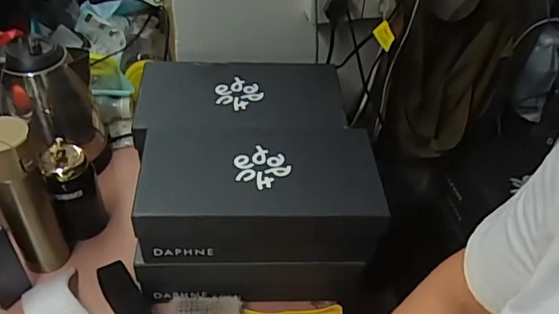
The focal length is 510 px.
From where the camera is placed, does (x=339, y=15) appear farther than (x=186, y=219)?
Yes

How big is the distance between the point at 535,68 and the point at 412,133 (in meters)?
0.27

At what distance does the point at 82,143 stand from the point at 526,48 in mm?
812

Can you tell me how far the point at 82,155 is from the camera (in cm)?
70.0

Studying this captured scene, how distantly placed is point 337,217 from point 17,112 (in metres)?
0.54

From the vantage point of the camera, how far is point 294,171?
63.5 centimetres

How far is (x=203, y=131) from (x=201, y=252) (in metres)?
0.16

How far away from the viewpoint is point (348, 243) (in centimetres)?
62.8

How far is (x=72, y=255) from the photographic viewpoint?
0.73 m

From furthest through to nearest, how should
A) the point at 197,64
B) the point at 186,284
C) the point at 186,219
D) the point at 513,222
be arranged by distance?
the point at 197,64, the point at 186,284, the point at 186,219, the point at 513,222

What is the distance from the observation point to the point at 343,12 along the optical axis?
0.86 metres

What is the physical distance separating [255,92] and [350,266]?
0.934ft

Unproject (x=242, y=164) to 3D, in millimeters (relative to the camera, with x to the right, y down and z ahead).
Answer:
(-47, 10, 635)

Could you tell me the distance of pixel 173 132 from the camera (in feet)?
2.17

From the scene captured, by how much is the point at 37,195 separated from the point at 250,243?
28.8 centimetres

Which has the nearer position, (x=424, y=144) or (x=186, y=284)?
(x=186, y=284)

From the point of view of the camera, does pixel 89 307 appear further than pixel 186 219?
Yes

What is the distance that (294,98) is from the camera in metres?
0.75

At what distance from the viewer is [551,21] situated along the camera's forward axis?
0.95 metres

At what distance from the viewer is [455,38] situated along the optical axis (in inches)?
35.87

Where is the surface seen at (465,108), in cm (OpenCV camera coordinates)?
(33.9, -8.7, 95.5)

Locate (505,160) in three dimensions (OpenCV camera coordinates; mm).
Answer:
(490, 10, 1133)

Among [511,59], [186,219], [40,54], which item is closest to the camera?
[186,219]
